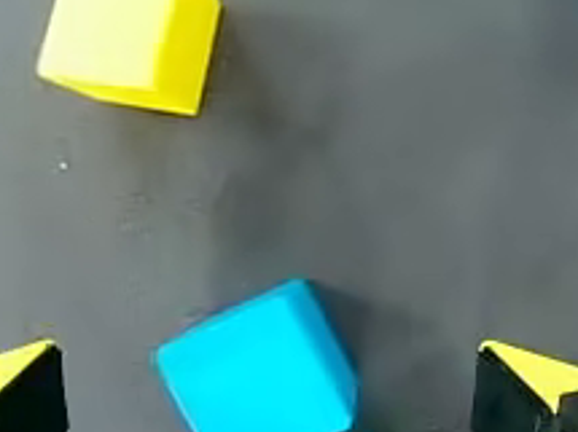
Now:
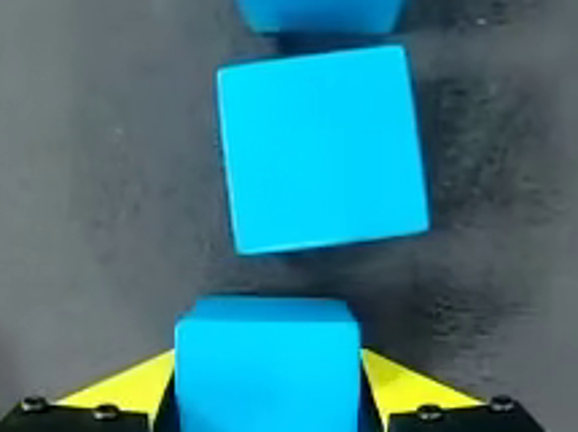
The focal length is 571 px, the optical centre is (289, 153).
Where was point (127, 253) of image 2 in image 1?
out of view
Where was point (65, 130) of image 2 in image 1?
out of view
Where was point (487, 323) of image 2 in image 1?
out of view
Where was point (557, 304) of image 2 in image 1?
out of view
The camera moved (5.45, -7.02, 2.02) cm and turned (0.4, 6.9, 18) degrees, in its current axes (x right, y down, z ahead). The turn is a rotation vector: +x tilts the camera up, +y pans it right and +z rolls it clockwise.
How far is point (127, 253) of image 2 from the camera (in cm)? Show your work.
Same point in image 1: out of view, so can't triangulate
Depth ≈ 11.7 cm
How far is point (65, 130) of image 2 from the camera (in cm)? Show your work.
Same point in image 1: out of view, so can't triangulate
Depth ≈ 12.0 cm
